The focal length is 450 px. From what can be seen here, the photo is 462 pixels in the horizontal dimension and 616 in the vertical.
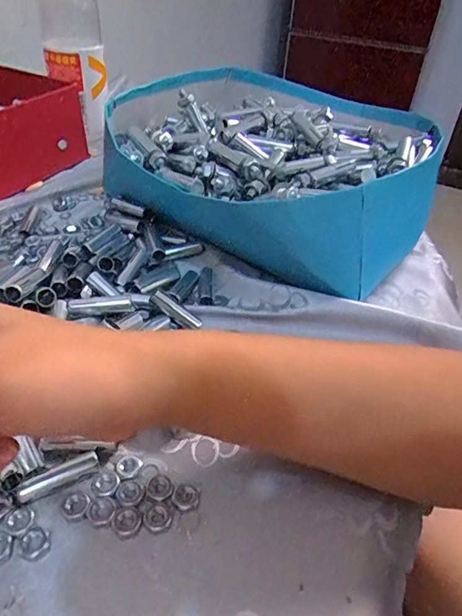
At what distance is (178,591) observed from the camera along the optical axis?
0.20 meters

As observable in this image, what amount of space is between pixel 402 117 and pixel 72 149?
34.8cm

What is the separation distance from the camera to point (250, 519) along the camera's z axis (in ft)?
0.73

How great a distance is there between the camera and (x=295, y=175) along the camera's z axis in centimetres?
33.5

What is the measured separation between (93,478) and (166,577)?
0.197 ft

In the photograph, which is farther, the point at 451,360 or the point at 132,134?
the point at 132,134

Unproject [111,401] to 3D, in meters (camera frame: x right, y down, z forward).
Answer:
(-0.042, 0.033, 0.158)

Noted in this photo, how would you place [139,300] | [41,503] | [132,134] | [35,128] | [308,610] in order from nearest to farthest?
1. [308,610]
2. [41,503]
3. [139,300]
4. [132,134]
5. [35,128]

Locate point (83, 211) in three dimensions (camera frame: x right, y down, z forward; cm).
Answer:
(-14.0, -9.2, 42.5)

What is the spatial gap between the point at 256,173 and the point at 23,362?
0.752 feet

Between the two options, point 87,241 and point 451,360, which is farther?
point 87,241

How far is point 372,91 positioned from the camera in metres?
0.80

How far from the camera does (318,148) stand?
0.36 m

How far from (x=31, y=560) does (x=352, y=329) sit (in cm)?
23.4

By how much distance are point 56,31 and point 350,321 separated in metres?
0.46

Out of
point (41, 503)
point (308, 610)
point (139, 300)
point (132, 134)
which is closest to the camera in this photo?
point (308, 610)

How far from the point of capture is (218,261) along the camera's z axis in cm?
37.7

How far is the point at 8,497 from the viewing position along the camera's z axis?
8.53 inches

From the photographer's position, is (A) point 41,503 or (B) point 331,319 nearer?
(A) point 41,503

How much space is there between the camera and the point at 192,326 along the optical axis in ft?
1.03

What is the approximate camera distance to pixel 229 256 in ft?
1.25

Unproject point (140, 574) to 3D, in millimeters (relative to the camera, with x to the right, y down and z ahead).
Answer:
(-40, 120, 201)

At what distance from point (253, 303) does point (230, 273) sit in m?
0.04
